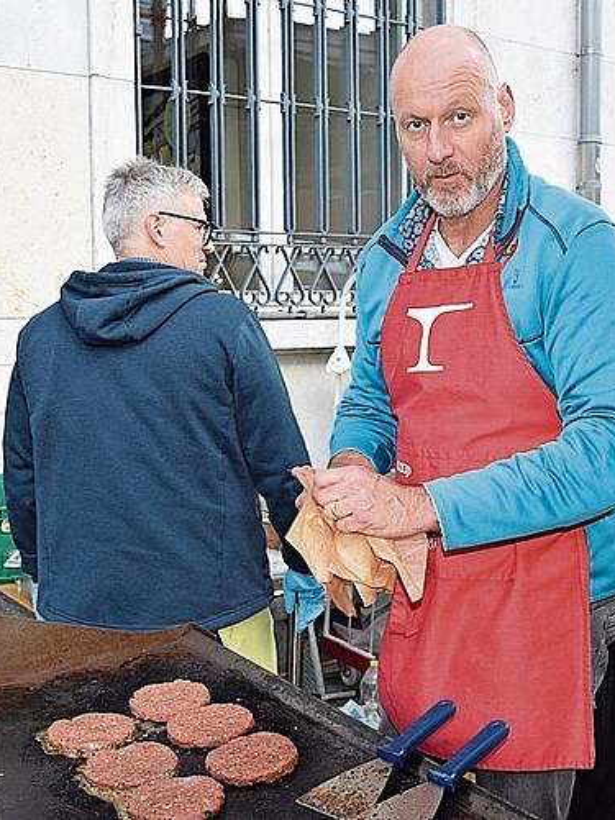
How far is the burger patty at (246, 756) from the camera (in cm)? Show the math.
Endpoints: (208, 773), (297, 747)
Actual size ≈ 17.6 cm
Apparent size = sqrt((297 - 208)^2 + (773 - 747)^2) = 93 px
Focal length ≈ 1050 px
Distance = focal length * actual size / apparent size = 1050 * 17.6 / 93 = 198.7 cm
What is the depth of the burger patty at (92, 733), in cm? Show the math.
Endpoints: (42, 747), (135, 722)
Actual size ≈ 19.3 cm
Apparent size = sqrt((135 - 42)^2 + (747 - 722)^2) = 96 px
Distance = focal length * actual size / apparent size = 1050 * 19.3 / 96 = 211.1 cm
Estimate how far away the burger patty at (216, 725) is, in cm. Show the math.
Endpoints: (169, 740), (251, 713)
Actual size ≈ 17.5 cm
Apparent size = sqrt((251 - 169)^2 + (740 - 713)^2) = 86 px
Distance = focal length * actual size / apparent size = 1050 * 17.5 / 86 = 213.7 cm
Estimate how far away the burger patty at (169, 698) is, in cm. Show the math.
Endpoints: (129, 709), (210, 694)
Actual size ≈ 17.5 cm
Apparent size = sqrt((210 - 129)^2 + (709 - 694)^2) = 82 px
Distance = focal length * actual size / apparent size = 1050 * 17.5 / 82 = 224.1 cm
